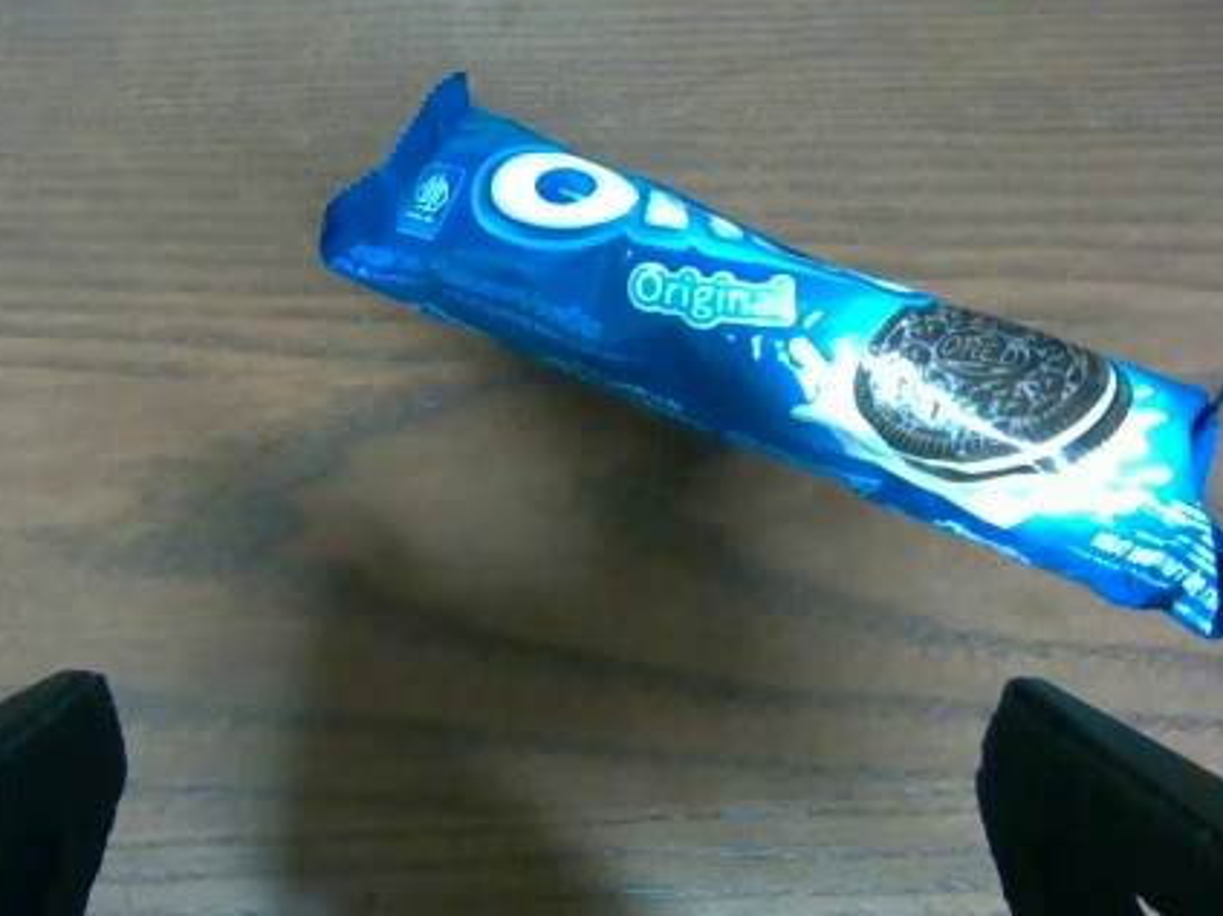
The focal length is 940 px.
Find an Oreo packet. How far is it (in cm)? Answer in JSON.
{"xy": [1033, 443], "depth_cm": 16.6}
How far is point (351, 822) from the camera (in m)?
0.182
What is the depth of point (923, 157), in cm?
23.6
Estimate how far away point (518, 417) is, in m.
0.213
